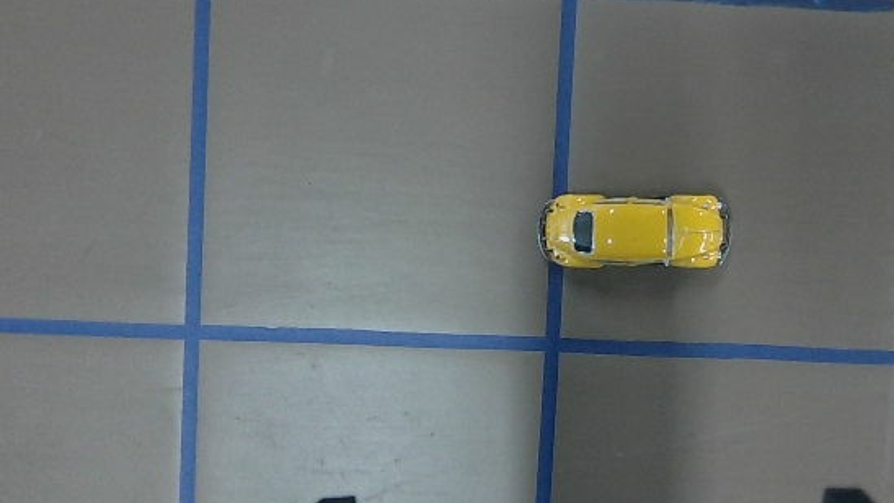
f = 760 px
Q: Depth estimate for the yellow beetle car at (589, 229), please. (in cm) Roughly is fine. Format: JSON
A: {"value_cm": 48}
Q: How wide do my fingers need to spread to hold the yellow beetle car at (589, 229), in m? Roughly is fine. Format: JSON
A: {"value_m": 0.04}
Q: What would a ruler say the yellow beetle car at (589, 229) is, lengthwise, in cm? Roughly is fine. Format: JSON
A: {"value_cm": 12}
